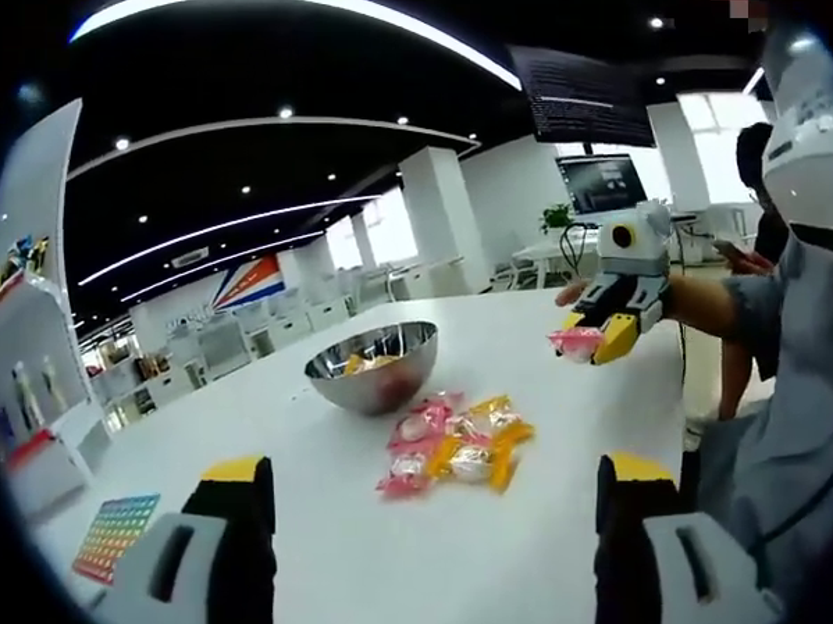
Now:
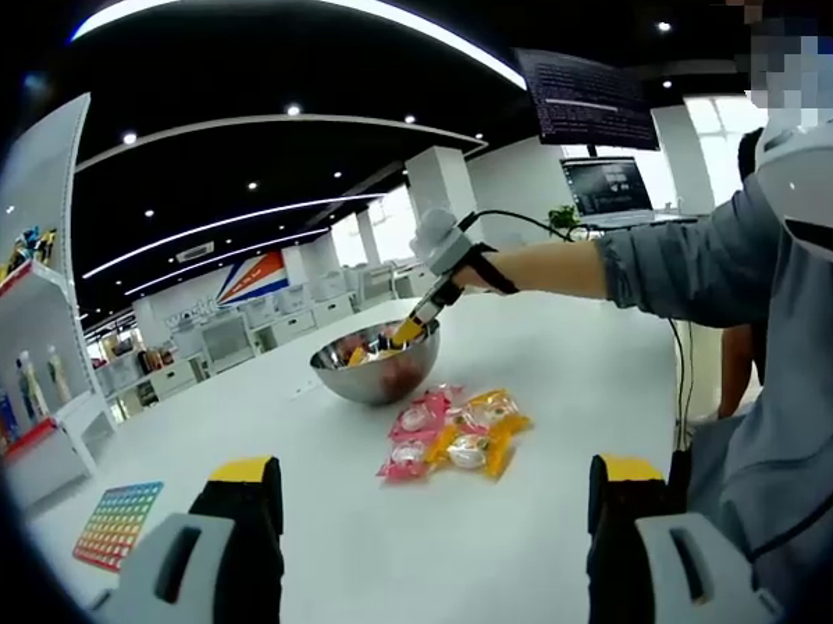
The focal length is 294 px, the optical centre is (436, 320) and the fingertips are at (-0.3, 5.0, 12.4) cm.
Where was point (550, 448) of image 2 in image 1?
[555, 457]
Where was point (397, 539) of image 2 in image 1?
[399, 556]
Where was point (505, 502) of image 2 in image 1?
[510, 515]
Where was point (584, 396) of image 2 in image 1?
[589, 401]
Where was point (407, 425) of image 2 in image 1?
[406, 435]
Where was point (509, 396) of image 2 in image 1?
[511, 403]
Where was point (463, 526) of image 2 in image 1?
[468, 541]
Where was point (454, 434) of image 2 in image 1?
[455, 444]
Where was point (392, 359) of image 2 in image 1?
[389, 366]
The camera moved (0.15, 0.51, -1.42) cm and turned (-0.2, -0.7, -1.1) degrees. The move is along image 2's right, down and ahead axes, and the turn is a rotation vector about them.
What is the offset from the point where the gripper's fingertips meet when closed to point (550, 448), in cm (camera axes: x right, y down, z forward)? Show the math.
In image 1: (555, 457)
Lens distortion: too large to triangulate
Depth by eye ≈ 24.5 cm
Right of the camera ≈ 10.8 cm
Down from the camera ≈ 12.1 cm
Offset = (right, down, depth) - fingertips = (10.8, 12.1, 24.5) - (-0.3, 5.0, 12.4) = (11.1, 7.1, 12.1) cm
Is that point where the fingertips would close? no
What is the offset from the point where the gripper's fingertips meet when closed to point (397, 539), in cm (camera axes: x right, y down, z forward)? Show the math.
In image 1: (399, 556)
Lens distortion: too large to triangulate
Depth by eye ≈ 18.2 cm
Right of the camera ≈ -3.1 cm
Down from the camera ≈ 17.2 cm
Offset = (right, down, depth) - fingertips = (-3.1, 17.2, 18.2) - (-0.3, 5.0, 12.4) = (-2.8, 12.2, 5.8) cm
Is that point where the fingertips would close? no
